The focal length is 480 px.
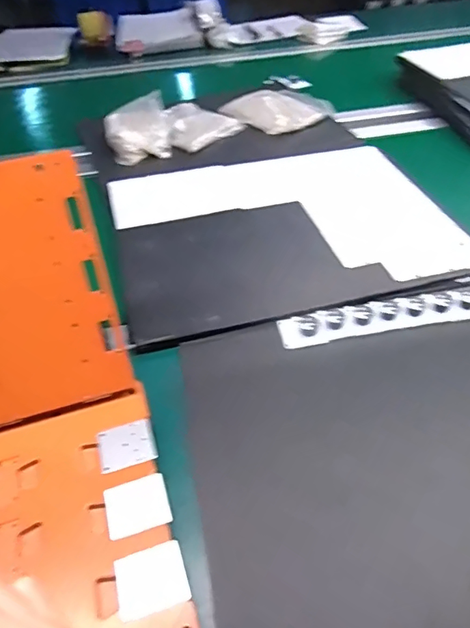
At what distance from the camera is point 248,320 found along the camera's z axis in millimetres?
599

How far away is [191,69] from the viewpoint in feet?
4.391

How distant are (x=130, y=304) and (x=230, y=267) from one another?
15.7 centimetres

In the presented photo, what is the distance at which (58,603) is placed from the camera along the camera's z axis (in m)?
0.361

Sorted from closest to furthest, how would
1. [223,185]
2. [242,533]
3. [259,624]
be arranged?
[259,624], [242,533], [223,185]

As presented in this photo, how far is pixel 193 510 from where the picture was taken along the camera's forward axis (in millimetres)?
436

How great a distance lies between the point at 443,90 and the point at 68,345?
87.2 centimetres

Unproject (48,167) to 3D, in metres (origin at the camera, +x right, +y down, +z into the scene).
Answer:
(-0.172, -0.135, 0.444)

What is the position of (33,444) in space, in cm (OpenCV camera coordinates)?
(-18.9, 12.2, 45.0)

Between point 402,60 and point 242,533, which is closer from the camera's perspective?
point 242,533

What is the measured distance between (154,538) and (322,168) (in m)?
0.621

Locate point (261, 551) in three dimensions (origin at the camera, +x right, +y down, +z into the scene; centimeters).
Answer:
(2.3, 20.9, 42.4)

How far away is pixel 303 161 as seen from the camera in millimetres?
809

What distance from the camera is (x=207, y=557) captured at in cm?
41.1

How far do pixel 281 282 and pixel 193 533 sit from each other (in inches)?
13.59

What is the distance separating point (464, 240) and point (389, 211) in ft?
0.379

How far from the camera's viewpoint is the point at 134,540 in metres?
0.389

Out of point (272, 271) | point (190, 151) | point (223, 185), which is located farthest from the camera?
point (190, 151)

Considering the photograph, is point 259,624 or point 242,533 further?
point 242,533

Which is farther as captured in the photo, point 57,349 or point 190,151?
point 190,151

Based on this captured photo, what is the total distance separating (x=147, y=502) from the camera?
408mm

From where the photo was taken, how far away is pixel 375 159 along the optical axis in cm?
82.1

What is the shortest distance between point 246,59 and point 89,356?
3.766 ft
